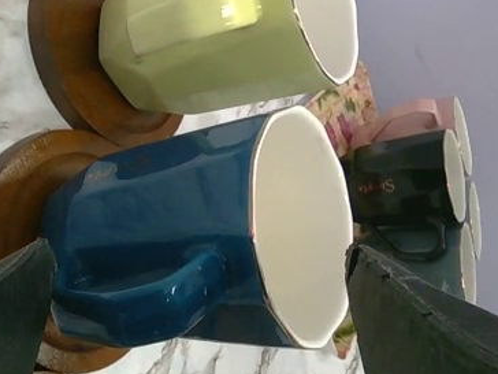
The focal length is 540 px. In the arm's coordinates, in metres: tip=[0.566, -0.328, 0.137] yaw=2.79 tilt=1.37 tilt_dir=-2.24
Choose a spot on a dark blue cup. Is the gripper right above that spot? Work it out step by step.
Dark blue cup: pixel (210, 234)
Where the gripper would land: (192, 258)
Offset right in the image: about 0.009 m
Offset up in the image: about 0.008 m
Image right, in the arm's axes = (cos(yaw), sin(yaw)) = (cos(2.79), sin(2.79)) = (-0.939, 0.344)
Image up, in the arm's axes = (-sin(yaw), cos(yaw)) = (-0.344, -0.939)
Move = offset right * image right + offset up * image up = 0.009 * (-0.939, 0.344) + 0.008 * (-0.344, -0.939) = (-0.011, -0.004) m
Goal = tip + move = (0.566, -0.328) + (-0.011, -0.004) = (0.555, -0.332) m
Length of the move = sqrt((-0.011)^2 + (-0.004)^2) = 0.012 m
Lined up (within 0.02 m)? 0.012 < 0.02, so yes
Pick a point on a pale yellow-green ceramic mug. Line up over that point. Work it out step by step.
Pale yellow-green ceramic mug: pixel (237, 18)
Where the gripper would land: (192, 258)
Offset right in the image: about 0.016 m
Offset up in the image: about 0.087 m
Image right, in the arm's axes = (cos(yaw), sin(yaw)) = (cos(2.79), sin(2.79)) = (-0.939, 0.344)
Image up, in the arm's axes = (-sin(yaw), cos(yaw)) = (-0.344, -0.939)
Move = offset right * image right + offset up * image up = 0.016 * (-0.939, 0.344) + 0.087 * (-0.344, -0.939) = (-0.045, -0.076) m
Goal = tip + move = (0.566, -0.328) + (-0.045, -0.076) = (0.521, -0.404) m
Length of the move = sqrt((-0.045)^2 + (-0.076)^2) = 0.088 m
Lined up already (within 0.02 m)? 0.088 >= 0.02, so no
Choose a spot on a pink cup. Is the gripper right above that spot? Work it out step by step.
Pink cup: pixel (419, 115)
Where the gripper would land: (192, 258)
Offset right in the image: about 0.363 m
Offset up in the image: about 0.197 m
Image right, in the arm's axes = (cos(yaw), sin(yaw)) = (cos(2.79), sin(2.79)) = (-0.939, 0.344)
Image up, in the arm's axes = (-sin(yaw), cos(yaw)) = (-0.344, -0.939)
Move = offset right * image right + offset up * image up = 0.363 * (-0.939, 0.344) + 0.197 * (-0.344, -0.939) = (-0.409, -0.060) m
Goal = tip + move = (0.566, -0.328) + (-0.409, -0.060) = (0.157, -0.388) m
Length of the move = sqrt((-0.409)^2 + (-0.060)^2) = 0.413 m
Lined up (within 0.02 m)? 0.413 >= 0.02, so no
